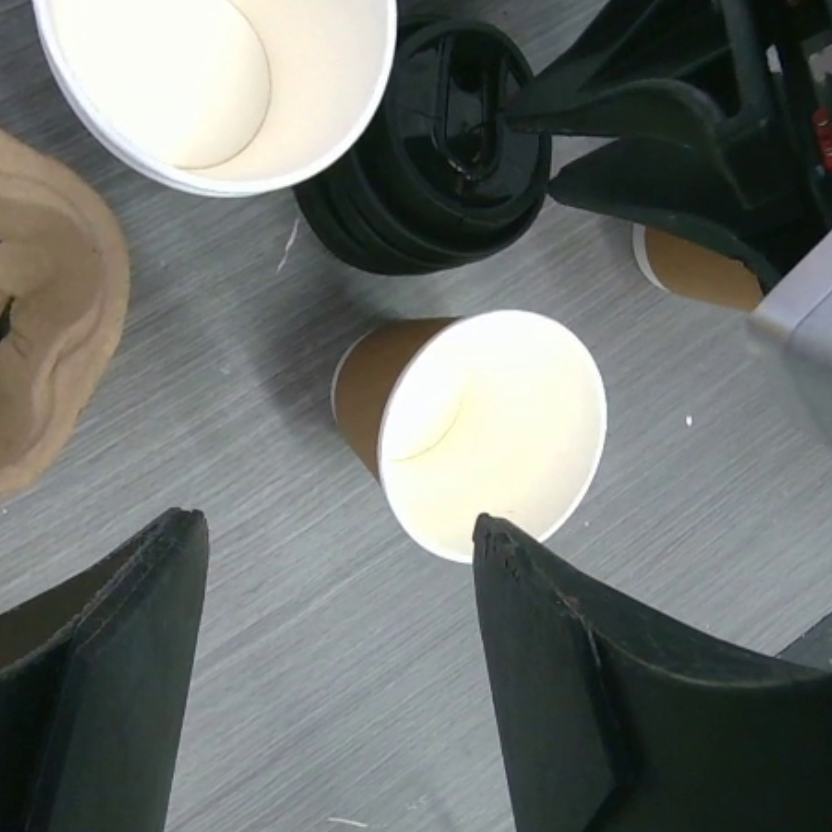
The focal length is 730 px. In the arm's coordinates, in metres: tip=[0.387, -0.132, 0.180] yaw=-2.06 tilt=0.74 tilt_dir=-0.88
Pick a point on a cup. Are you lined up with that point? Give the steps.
Cup: pixel (224, 89)
Spot straight below the gripper: (211, 400)
Gap right in the picture ≈ 0.005 m
Gap up in the picture ≈ 0.116 m
Picture right, in the arm's axes = (cos(yaw), sin(yaw)) = (cos(-2.06), sin(-2.06)) = (-0.470, -0.883)
Picture up, in the arm's axes = (-sin(yaw), cos(yaw)) = (0.883, -0.470)
Move = gap right × picture right + gap up × picture up = 0.005 × (-0.470, -0.883) + 0.116 × (0.883, -0.470) = (0.100, -0.059) m
Goal = tip + move = (0.387, -0.132) + (0.100, -0.059) = (0.487, -0.191) m
Length of the move = √(0.100² + (-0.059)²) = 0.116 m
Lined up (within 0.02 m)? 0.116 ≥ 0.02, so no
